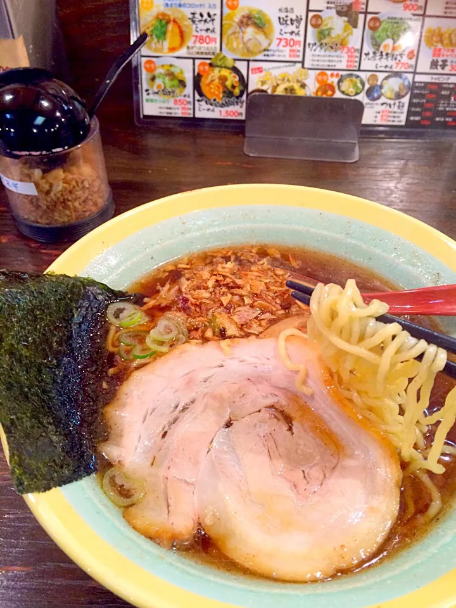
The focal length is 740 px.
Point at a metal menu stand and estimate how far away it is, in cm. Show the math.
Position in the image: (303, 127)
Edges: (245, 125), (359, 131)
Span in the image = √((359 - 245)² + (131 - 125)²) = 114 px
True span ≈ 7.8 cm
Depth = focal length · true span / span in the image = 740 · 7.8 / 114 = 50.6 cm
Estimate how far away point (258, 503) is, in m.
0.31
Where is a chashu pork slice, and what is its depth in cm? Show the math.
Position in the image: (253, 459)
Edges: (116, 396), (392, 522)
Span in the image = √((392 - 116)² + (522 - 396)²) = 303 px
True span ≈ 13.2 cm
Depth = focal length · true span / span in the image = 740 · 13.2 / 303 = 32.2 cm
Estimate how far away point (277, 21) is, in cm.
48.3
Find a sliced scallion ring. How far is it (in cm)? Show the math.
Position in the image: (122, 487)
Edges: (103, 476), (140, 498)
Span in the image = √((140 - 103)² + (498 - 476)²) = 43 px
True span ≈ 1.8 cm
Depth = focal length · true span / span in the image = 740 · 1.8 / 43 = 31.0 cm
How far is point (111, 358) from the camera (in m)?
0.36
